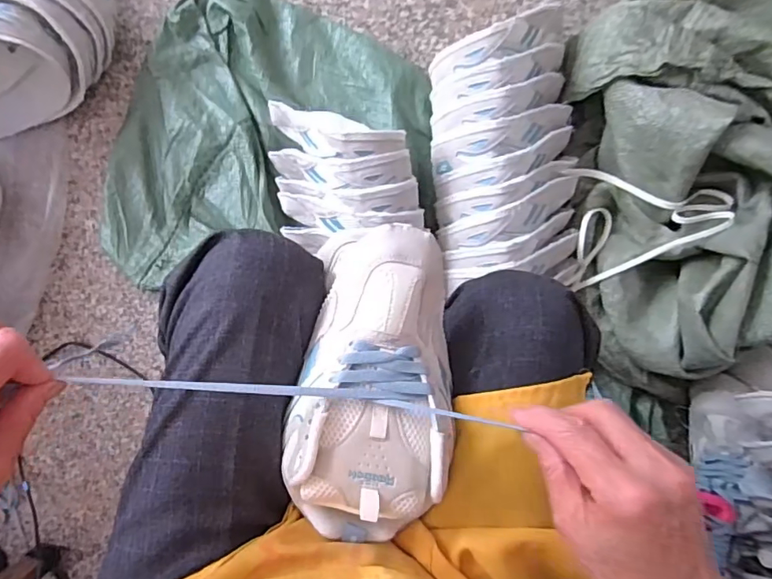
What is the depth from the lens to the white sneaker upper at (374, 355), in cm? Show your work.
Edges: (372, 228), (372, 543)
True size parallel to the image plane ~ 22.3 cm
Apparent size = 543 - 228 = 315 px
Focal length ~ 510 px
Depth = focal length * true size / apparent size = 510 * 22.3 / 315 = 36.1 cm
